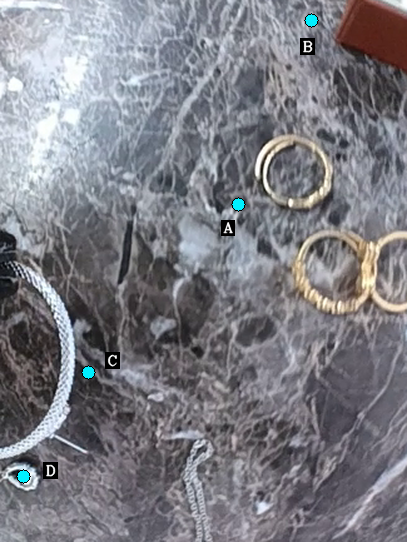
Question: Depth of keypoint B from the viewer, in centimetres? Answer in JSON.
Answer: {"result_cm": 11.6}

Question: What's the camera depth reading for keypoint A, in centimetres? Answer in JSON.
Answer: {"result_cm": 11.4}

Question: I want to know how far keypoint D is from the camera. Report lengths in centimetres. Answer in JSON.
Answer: {"result_cm": 10.9}

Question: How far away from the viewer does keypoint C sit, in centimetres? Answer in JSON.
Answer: {"result_cm": 11.2}

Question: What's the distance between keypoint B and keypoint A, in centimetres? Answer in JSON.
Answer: {"result_cm": 6.5}

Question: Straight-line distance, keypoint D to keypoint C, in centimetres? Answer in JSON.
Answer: {"result_cm": 3.9}

